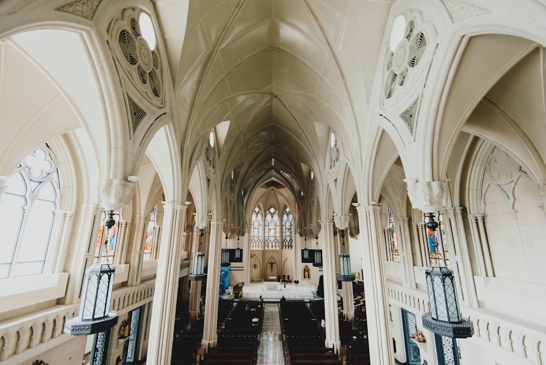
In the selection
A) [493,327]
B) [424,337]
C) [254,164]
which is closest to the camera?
[493,327]

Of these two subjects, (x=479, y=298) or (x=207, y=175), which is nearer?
(x=479, y=298)

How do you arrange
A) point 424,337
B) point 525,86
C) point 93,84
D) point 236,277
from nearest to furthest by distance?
point 93,84 → point 525,86 → point 424,337 → point 236,277

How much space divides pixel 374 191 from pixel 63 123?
8.67 m

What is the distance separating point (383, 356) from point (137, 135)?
318 inches

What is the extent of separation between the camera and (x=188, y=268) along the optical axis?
20.4 m

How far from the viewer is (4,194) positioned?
609 cm

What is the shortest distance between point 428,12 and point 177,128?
614 centimetres

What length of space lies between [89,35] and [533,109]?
8.56m

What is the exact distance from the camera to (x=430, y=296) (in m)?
3.80

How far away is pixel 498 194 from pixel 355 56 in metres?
5.83

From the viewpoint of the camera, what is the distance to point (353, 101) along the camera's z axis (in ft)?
25.1

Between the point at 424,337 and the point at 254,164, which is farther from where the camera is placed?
the point at 254,164

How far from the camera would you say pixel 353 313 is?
1587cm

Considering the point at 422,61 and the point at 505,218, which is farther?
the point at 505,218

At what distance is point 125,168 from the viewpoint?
14.3 ft

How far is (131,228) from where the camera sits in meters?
11.4

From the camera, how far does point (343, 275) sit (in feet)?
33.7

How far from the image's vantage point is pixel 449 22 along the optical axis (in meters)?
3.82

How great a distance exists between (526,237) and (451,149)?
13.6ft

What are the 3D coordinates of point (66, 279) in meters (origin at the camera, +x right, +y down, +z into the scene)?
(-6.16, 2.89, 7.30)

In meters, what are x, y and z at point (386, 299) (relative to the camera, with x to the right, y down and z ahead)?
(3.17, 3.24, 6.82)

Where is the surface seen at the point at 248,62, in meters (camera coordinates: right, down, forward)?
(-0.85, -4.13, 8.41)
